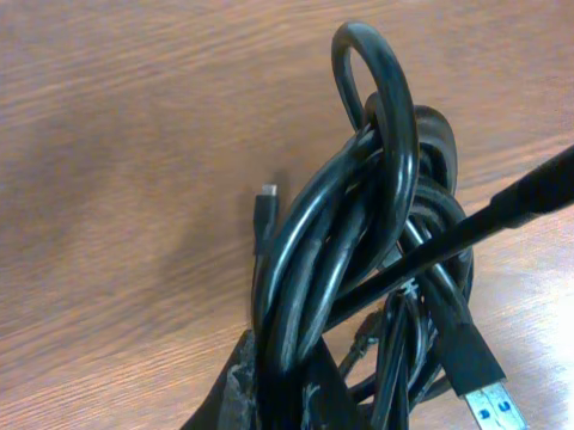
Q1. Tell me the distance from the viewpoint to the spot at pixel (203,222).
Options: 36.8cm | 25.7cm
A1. 25.7cm

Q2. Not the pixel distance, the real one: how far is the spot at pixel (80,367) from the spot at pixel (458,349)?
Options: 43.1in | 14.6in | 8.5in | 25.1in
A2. 8.5in

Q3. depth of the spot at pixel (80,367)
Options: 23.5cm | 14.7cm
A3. 23.5cm

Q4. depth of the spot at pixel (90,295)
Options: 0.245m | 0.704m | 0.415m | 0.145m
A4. 0.245m

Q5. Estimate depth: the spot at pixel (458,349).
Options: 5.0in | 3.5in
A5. 5.0in

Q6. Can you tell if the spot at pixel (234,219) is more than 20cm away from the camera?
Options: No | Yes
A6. Yes

